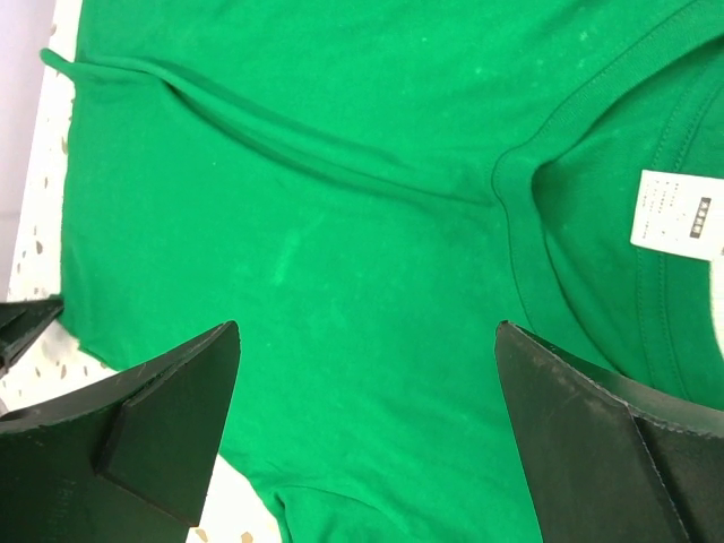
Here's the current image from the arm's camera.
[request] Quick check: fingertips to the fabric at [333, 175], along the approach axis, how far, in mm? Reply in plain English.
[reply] The approach-axis offset between the TCP and the fabric at [333, 175] is 151 mm.
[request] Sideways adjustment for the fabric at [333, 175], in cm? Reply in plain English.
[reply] Compared with the fingertips, the fabric at [333, 175] sits off to the side by 2 cm to the left.
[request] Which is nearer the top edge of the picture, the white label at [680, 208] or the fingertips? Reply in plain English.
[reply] The white label at [680, 208] is nearer the top of the picture than the fingertips.
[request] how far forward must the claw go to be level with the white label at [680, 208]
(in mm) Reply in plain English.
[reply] Projected onto the approach axis, the distance from the fingertips to the white label at [680, 208] comes to 53 mm.
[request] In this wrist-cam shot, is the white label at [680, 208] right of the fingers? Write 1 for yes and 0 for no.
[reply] 1
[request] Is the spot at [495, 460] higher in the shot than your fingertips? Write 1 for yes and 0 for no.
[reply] 0.
